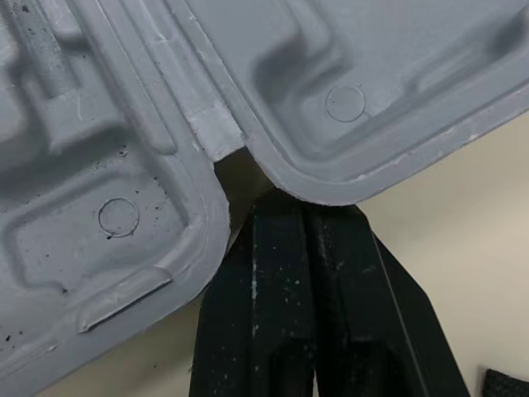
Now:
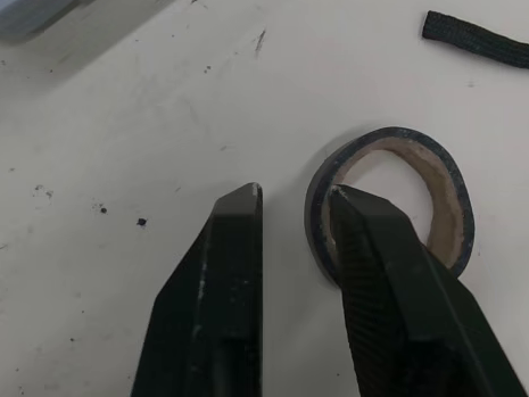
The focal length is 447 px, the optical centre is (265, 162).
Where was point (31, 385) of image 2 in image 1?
out of view
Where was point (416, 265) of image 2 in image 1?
on the gripper
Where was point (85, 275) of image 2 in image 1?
out of view
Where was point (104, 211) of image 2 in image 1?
out of view
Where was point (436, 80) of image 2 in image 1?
out of view
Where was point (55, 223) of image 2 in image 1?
out of view
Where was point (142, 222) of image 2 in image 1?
out of view
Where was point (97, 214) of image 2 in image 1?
out of view
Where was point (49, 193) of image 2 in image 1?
out of view
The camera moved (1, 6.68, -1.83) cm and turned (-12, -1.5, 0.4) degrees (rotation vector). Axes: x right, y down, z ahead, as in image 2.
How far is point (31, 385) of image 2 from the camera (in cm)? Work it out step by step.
In image 1: out of view, so can't triangulate
Depth ≈ 10.3 cm
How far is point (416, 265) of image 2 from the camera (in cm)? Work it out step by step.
In image 1: it moves with the camera, so can't triangulate
Depth ≈ 6.8 cm
